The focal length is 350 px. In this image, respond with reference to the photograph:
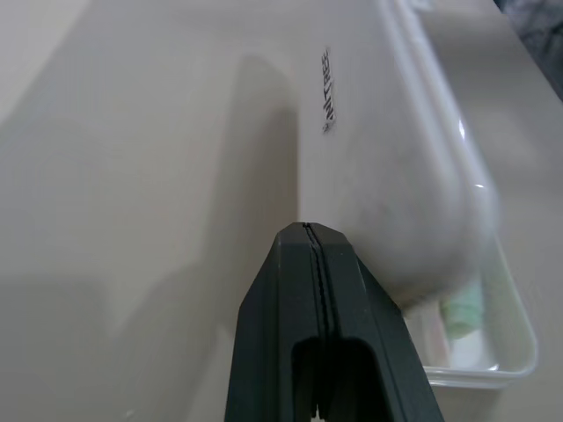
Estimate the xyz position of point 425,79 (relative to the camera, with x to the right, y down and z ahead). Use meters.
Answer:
(0.036, -0.033, 0.085)

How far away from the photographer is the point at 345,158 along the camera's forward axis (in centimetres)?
10.6

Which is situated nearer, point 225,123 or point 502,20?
point 225,123

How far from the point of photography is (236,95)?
25.0 cm

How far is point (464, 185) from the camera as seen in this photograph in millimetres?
68

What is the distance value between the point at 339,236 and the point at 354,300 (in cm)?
1.9

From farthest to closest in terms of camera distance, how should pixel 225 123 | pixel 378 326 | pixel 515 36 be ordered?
pixel 515 36, pixel 225 123, pixel 378 326

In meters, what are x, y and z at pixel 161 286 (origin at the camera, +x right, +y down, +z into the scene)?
(-0.053, 0.033, 0.154)

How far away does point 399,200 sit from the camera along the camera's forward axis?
0.08 meters

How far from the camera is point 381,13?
106 millimetres

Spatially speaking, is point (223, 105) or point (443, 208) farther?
point (223, 105)

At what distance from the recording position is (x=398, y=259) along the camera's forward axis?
73 millimetres

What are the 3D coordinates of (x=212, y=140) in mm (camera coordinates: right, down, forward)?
(-44, -46, 222)

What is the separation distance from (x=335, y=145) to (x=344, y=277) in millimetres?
59

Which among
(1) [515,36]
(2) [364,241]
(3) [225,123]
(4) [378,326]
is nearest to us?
(4) [378,326]

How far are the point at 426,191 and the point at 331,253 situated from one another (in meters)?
0.02

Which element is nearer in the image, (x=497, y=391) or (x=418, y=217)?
(x=418, y=217)

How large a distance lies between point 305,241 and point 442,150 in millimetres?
34

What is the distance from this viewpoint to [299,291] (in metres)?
0.06

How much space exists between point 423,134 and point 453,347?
0.400 ft

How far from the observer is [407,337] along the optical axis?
2.47 inches

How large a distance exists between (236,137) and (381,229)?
16.3cm

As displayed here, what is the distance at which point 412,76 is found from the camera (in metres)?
0.09
